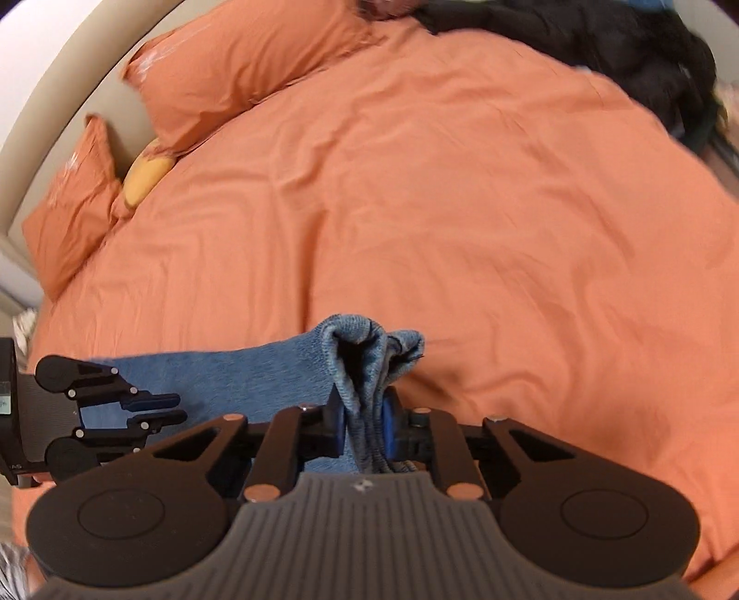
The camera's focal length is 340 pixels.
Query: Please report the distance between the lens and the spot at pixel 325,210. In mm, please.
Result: 342
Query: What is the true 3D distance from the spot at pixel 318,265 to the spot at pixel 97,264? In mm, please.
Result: 839
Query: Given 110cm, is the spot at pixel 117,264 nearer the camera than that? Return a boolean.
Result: True
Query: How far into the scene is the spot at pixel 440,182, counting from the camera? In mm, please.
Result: 293
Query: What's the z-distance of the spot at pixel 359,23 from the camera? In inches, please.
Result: 23
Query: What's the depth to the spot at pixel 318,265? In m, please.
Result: 0.31
